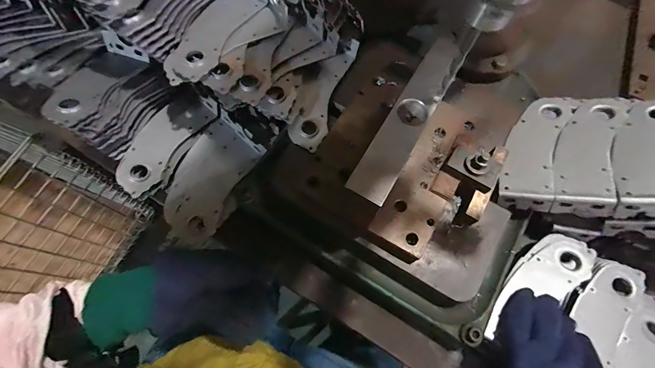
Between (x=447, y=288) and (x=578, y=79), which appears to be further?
(x=578, y=79)

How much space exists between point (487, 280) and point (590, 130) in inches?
9.57

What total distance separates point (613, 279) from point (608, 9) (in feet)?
1.831

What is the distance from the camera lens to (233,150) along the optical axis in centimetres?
50.9

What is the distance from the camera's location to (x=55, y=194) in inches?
29.92

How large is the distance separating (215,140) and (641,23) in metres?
0.825

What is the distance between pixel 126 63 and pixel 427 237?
0.483 metres

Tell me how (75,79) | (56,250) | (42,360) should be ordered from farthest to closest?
(56,250) > (75,79) > (42,360)

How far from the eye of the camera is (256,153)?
513mm

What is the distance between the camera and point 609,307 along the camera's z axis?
1.376 feet

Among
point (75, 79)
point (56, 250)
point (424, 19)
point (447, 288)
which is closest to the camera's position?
point (447, 288)

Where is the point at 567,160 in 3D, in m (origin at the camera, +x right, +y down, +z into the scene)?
(0.311, -0.030, 0.431)

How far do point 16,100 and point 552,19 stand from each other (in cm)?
96.4

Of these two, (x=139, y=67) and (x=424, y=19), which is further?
(x=424, y=19)

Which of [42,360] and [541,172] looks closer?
[42,360]

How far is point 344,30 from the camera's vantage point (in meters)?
0.545

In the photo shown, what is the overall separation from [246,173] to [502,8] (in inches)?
15.09

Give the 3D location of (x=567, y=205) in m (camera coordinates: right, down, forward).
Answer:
(0.297, 0.027, 0.413)

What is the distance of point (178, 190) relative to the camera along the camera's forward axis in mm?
477

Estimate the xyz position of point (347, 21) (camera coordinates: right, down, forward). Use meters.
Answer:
(0.032, -0.263, 0.541)

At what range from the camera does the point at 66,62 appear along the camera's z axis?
1.609ft

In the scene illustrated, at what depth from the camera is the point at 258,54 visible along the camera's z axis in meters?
0.446

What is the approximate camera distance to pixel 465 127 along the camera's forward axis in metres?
0.458
